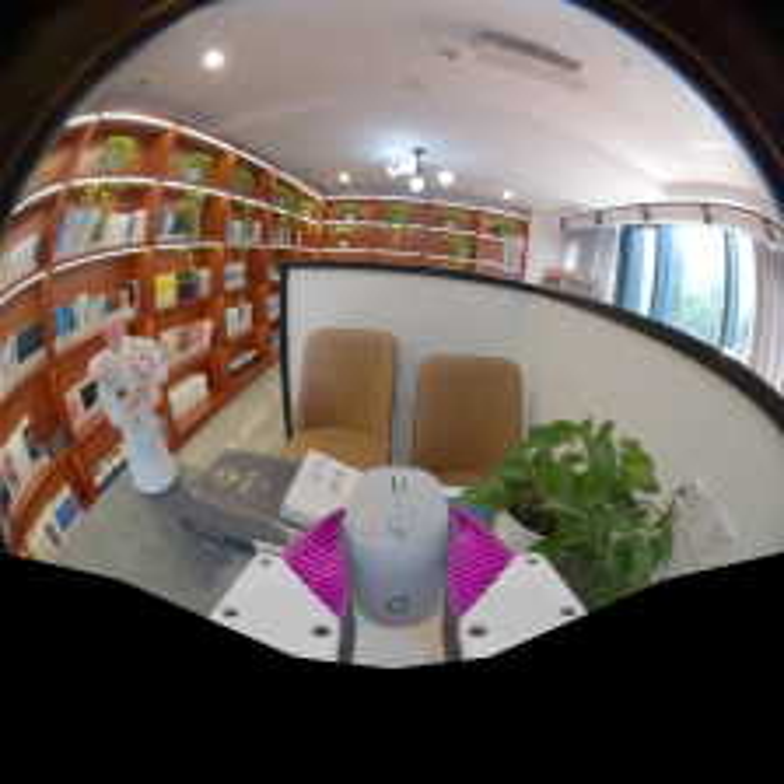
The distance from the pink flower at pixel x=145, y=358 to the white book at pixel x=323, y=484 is 0.368 m.
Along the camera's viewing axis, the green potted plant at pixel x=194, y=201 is 1.454 m out.
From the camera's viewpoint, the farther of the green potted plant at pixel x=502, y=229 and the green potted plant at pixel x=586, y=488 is the green potted plant at pixel x=502, y=229.
